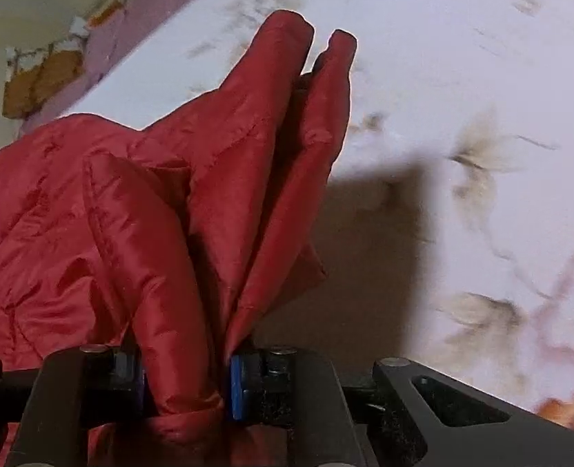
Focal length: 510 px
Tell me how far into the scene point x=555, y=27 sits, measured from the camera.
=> 24.7 cm
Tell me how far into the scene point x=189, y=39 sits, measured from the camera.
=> 57.0 cm
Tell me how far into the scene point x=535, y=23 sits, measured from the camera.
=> 25.7 cm
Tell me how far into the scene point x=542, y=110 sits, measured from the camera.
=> 23.4 cm
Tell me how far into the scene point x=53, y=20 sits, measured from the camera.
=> 217.9 cm
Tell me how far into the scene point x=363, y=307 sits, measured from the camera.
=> 25.5 cm
